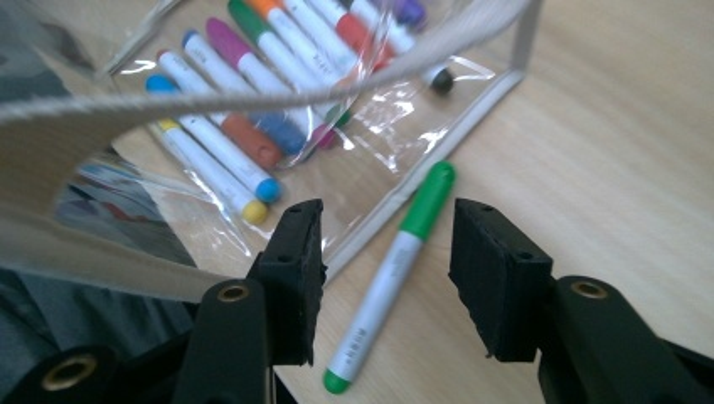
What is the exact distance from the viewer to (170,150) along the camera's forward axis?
0.25m

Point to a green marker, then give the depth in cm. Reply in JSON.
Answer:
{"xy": [391, 275], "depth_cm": 19.0}

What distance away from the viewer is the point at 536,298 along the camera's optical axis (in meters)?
0.07

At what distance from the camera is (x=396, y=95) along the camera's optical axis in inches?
9.25

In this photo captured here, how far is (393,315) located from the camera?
19.6cm

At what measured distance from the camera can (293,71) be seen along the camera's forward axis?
0.23 metres

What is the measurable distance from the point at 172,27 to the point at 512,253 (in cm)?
30.9

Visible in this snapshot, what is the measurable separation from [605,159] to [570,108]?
0.04 meters

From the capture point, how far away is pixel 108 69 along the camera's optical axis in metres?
0.28

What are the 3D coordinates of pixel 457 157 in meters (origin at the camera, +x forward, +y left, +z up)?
(0.218, -0.060, 0.026)

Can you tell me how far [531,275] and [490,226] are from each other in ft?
0.06

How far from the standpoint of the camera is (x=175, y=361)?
6.5 cm

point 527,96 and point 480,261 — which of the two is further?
point 527,96

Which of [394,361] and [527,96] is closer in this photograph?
[394,361]

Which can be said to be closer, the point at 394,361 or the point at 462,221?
the point at 462,221

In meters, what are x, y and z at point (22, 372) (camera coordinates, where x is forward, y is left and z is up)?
(0.211, 0.192, -0.099)

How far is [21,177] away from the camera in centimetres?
6.2

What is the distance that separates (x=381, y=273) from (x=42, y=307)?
0.735ft
